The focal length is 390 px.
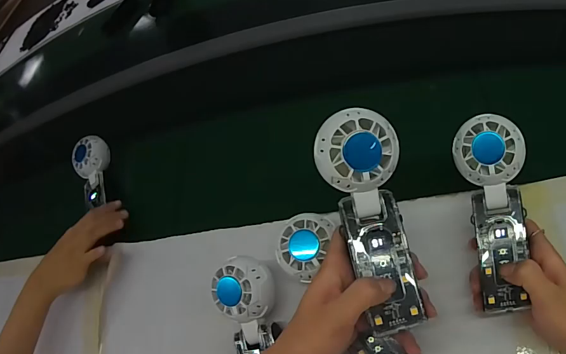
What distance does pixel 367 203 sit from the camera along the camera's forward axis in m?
0.287

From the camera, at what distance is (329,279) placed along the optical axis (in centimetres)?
26.8

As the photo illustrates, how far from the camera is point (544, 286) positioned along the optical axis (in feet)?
0.756

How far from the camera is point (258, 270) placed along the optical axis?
13.70 inches

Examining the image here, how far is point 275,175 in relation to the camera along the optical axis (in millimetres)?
673

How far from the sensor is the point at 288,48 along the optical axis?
2.249 feet

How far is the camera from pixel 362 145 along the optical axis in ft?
0.871
